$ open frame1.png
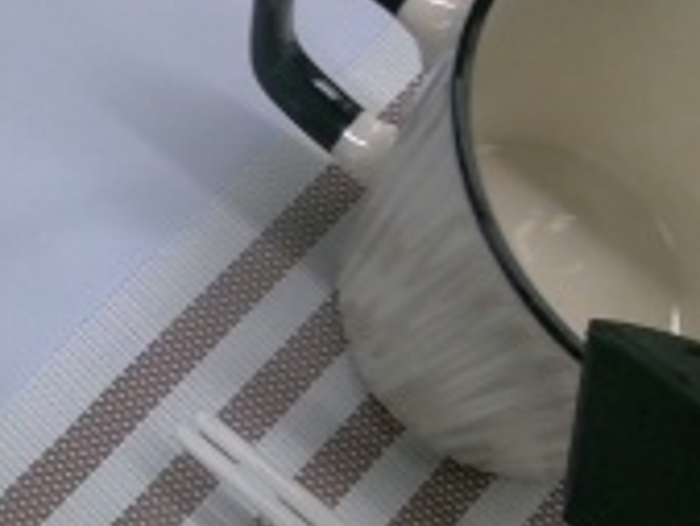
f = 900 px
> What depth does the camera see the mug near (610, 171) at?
23.7 centimeters.
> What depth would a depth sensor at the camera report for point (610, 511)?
9.5 centimeters.
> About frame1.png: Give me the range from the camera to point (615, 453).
9.4 centimeters.
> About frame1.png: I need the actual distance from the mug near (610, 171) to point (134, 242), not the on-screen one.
11.7 centimeters.
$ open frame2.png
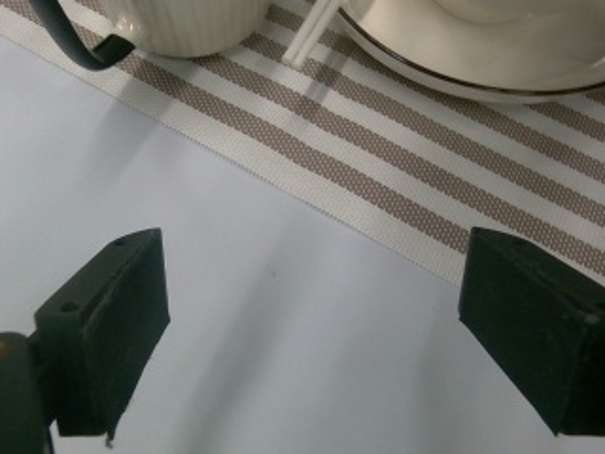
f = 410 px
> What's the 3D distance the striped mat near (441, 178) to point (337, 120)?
5.6 centimeters.
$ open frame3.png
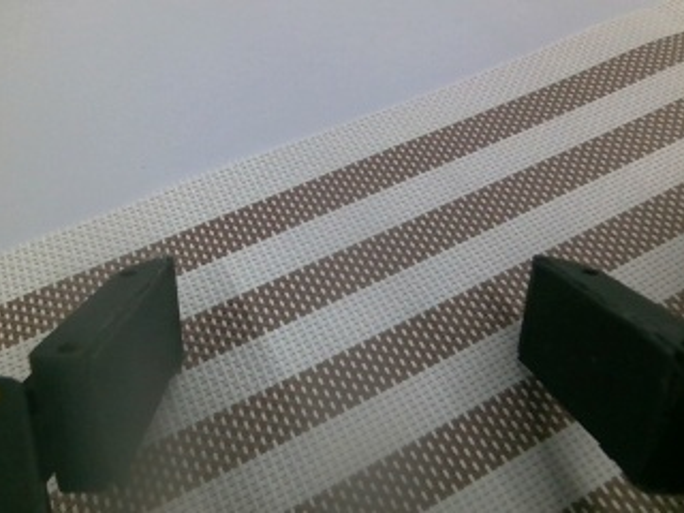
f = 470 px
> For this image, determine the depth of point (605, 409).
7.2 centimeters.
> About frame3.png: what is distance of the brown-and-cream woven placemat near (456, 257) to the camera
11.7 centimeters.
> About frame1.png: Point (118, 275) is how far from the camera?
21.3 centimeters.
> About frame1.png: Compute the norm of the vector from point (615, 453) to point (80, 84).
17.4 centimeters.
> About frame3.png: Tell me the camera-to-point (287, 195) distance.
12.5 centimeters.
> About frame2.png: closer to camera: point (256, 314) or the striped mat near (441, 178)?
Point (256, 314).
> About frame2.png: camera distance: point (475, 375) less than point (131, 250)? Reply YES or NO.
NO.
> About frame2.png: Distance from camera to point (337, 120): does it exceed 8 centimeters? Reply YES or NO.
YES.
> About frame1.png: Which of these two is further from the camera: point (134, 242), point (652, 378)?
Point (134, 242).
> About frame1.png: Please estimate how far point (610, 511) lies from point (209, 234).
14.2 centimeters.
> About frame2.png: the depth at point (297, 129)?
19.5 centimeters.
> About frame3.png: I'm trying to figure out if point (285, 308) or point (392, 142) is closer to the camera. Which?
Point (285, 308).
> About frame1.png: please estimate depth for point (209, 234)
22.0 centimeters.
